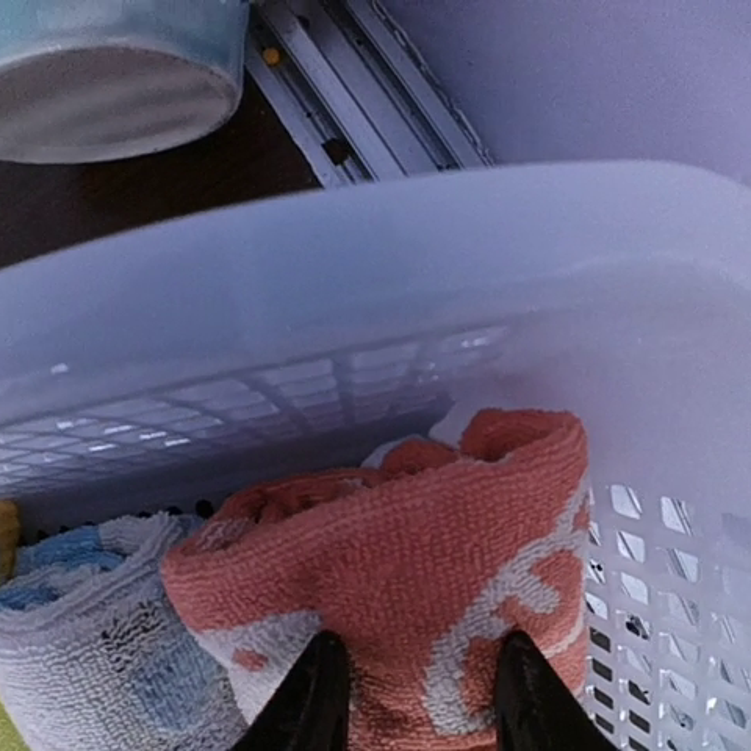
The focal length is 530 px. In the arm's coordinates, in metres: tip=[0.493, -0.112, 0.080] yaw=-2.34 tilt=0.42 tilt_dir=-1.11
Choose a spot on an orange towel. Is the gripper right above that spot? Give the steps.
Orange towel: pixel (431, 554)
Spot straight below the gripper: (421, 656)
Gap right in the image ≈ 0.001 m
Gap up in the image ≈ 0.025 m
Image right, in the arm's axes = (cos(yaw), sin(yaw)) = (cos(-2.34), sin(-2.34)) = (-0.696, -0.718)
Image up, in the arm's axes = (-sin(yaw), cos(yaw)) = (0.718, -0.696)
Move = gap right × image right + gap up × image up = 0.001 × (-0.696, -0.718) + 0.025 × (0.718, -0.696) = (0.017, -0.018) m
New position = tip + move = (0.493, -0.112) + (0.017, -0.018) = (0.510, -0.130) m
Distance to move = √(0.017² + (-0.018)²) = 0.025 m
Lined up (within 0.02 m)? 0.025 ≥ 0.02, so no
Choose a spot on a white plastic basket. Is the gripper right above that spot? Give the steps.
White plastic basket: pixel (174, 363)
Spot straight below the gripper: (421, 656)
Gap right in the image ≈ -0.028 m
Gap up in the image ≈ 0.056 m
Image right, in the arm's axes = (cos(yaw), sin(yaw)) = (cos(-2.34), sin(-2.34)) = (-0.696, -0.718)
Image up, in the arm's axes = (-sin(yaw), cos(yaw)) = (0.718, -0.696)
Move = gap right × image right + gap up × image up = -0.028 × (-0.696, -0.718) + 0.056 × (0.718, -0.696) = (0.060, -0.019) m
New position = tip + move = (0.493, -0.112) + (0.060, -0.019) = (0.553, -0.131) m
Distance to move = √(0.060² + (-0.019)²) = 0.063 m
Lined up (within 0.02 m)? 0.063 ≥ 0.02, so no
